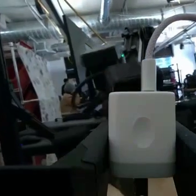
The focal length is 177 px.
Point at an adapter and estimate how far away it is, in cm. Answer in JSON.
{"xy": [142, 133], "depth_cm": 8.3}
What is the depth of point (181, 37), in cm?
468.2
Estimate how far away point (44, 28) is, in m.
4.051
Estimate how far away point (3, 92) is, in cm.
41.7
